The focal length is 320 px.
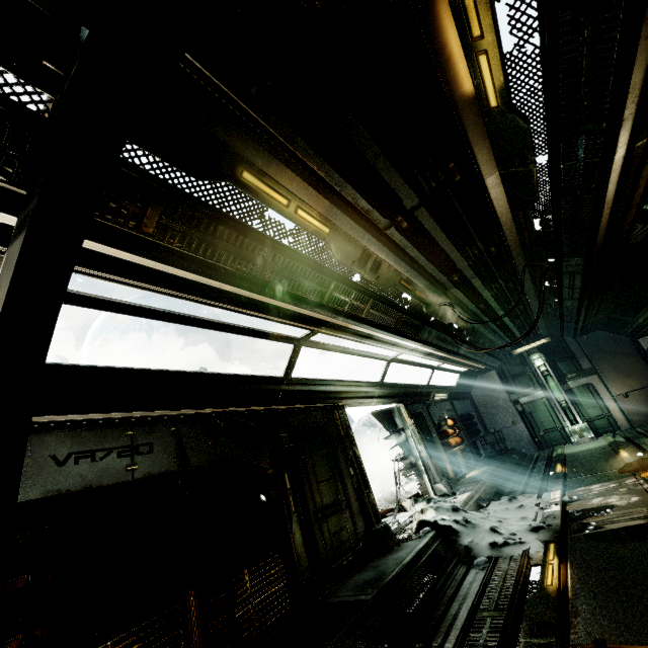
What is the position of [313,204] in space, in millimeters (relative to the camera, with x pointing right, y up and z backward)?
(-120, 1353, -3654)

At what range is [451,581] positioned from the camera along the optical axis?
490 cm

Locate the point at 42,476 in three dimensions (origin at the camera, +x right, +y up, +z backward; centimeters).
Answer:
(-254, -137, -292)

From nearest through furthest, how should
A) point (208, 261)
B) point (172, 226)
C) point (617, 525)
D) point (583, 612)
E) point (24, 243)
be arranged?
point (24, 243), point (172, 226), point (208, 261), point (583, 612), point (617, 525)

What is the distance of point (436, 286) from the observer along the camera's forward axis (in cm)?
701

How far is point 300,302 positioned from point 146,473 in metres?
2.63

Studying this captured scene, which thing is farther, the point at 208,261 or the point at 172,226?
the point at 208,261

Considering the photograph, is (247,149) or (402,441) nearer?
(247,149)

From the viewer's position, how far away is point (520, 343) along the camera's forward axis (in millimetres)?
14930

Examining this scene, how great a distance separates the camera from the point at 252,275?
11.6 feet

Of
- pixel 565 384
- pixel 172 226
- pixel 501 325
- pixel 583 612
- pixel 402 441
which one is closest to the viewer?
pixel 172 226

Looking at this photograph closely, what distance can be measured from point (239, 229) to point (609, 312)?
13.3 metres

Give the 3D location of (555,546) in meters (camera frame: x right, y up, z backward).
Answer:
(3.51, -3.38, -4.92)

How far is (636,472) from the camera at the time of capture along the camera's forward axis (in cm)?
725

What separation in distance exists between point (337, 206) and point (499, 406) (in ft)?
51.8

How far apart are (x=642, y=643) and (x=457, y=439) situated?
399 inches

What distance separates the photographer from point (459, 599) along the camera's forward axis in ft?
14.3

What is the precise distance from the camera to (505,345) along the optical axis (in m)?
6.45

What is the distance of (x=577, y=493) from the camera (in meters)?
7.22

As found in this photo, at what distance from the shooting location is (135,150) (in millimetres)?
2402

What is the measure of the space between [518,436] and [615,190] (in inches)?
570

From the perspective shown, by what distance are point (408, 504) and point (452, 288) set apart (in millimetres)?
5795
